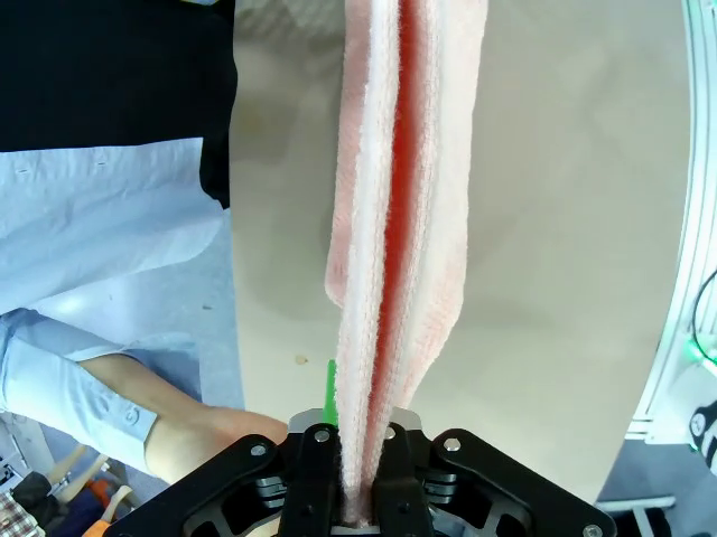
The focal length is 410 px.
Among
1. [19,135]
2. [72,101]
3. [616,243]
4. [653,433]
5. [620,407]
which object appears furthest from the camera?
[653,433]

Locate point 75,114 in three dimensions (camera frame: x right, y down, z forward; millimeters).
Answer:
(-261, -149, 292)

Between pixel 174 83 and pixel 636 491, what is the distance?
7.987 ft

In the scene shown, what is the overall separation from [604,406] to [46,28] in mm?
777

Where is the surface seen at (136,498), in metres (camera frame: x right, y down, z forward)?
(-1.622, 1.640, 2.349)

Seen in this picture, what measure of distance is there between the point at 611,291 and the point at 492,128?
0.813 ft

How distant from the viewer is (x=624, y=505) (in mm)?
1529

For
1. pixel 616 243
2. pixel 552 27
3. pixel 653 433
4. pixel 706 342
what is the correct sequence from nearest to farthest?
pixel 552 27 < pixel 616 243 < pixel 706 342 < pixel 653 433

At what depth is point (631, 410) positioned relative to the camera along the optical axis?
46.6 cm

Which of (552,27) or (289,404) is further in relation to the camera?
(289,404)

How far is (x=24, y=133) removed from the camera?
0.250 metres

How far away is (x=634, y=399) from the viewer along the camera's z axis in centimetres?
46.1

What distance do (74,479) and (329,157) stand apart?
9.510 ft

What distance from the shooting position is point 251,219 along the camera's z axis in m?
0.525

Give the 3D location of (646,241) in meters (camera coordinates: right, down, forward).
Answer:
(0.355, -0.042, 0.408)

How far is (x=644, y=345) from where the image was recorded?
0.439 m

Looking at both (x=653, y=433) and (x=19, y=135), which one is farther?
(x=653, y=433)

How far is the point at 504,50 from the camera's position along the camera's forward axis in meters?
0.393

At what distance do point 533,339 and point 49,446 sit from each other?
142.64 inches

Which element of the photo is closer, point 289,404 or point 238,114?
point 238,114

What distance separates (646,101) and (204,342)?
1.787m

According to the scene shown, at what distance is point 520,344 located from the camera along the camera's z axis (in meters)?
0.483

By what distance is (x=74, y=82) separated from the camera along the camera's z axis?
0.909 feet
